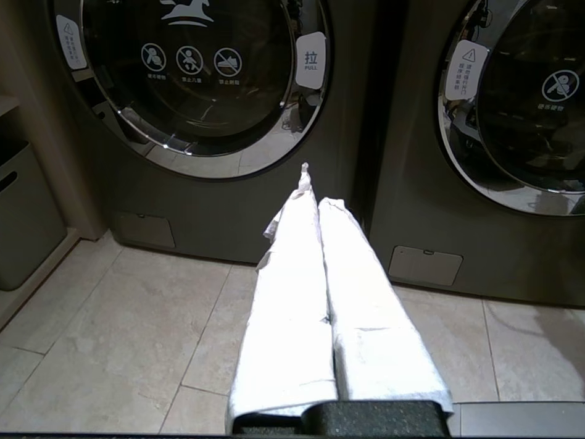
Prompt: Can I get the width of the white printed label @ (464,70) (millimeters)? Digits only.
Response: 56

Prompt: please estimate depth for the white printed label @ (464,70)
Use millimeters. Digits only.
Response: 687

